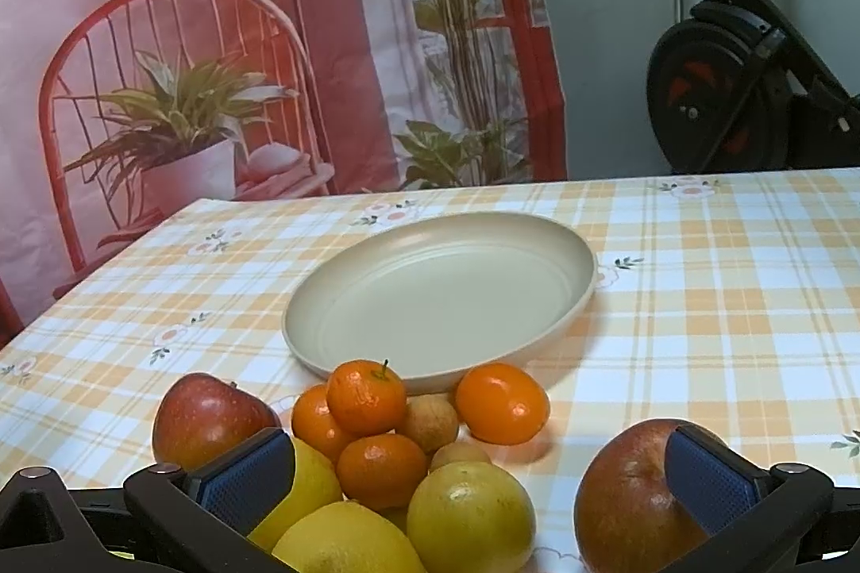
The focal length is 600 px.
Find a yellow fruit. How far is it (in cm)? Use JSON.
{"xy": [468, 521], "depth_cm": 18.5}
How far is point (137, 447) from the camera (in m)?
0.303
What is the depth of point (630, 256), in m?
0.401
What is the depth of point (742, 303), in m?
0.328
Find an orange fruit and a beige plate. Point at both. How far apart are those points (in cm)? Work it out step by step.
Orange fruit: at (504, 405), depth ≈ 25.5 cm
Beige plate: at (447, 294), depth ≈ 39.0 cm
Offset in the image plane ≈ 5.7 cm
Depth offset = 39.0 − 25.5 = 13.5 cm
Straight-line distance = √(offset in the image plane² + depth offset²) = √(5.7² + 13.5²) = 14.7 cm
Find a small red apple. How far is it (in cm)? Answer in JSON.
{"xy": [632, 528], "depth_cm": 16.1}
